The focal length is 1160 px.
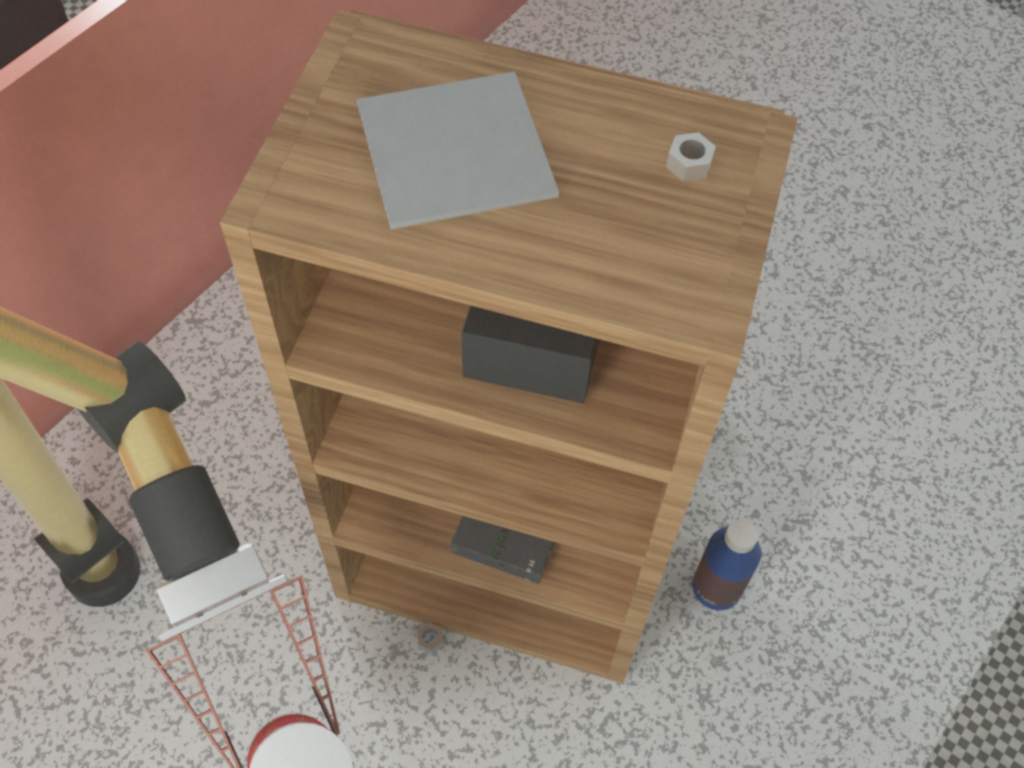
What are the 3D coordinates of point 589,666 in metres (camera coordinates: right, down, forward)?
(0.079, 0.288, 1.179)

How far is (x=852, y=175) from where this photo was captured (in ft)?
5.072

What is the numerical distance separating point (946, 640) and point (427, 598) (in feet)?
1.798

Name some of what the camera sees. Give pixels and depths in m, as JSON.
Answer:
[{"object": "tile", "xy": [455, 150], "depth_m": 0.715}, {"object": "bottle", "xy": [727, 565], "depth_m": 1.141}]

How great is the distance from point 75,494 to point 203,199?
1.436 feet

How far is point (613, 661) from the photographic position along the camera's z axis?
1.138 meters

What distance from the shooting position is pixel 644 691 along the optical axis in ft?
3.886

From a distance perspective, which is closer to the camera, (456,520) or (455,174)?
(455,174)

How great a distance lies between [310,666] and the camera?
119.0 centimetres

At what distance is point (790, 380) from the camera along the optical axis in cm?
137.9

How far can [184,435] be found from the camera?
132.4 cm

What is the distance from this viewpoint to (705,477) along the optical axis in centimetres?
131.1

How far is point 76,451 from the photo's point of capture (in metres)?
1.310

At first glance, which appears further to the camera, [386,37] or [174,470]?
[174,470]

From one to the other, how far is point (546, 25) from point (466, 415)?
1036 mm

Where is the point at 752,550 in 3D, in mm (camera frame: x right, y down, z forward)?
(236, 163, 1135)

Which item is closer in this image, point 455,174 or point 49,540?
point 455,174

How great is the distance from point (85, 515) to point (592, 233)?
642 millimetres
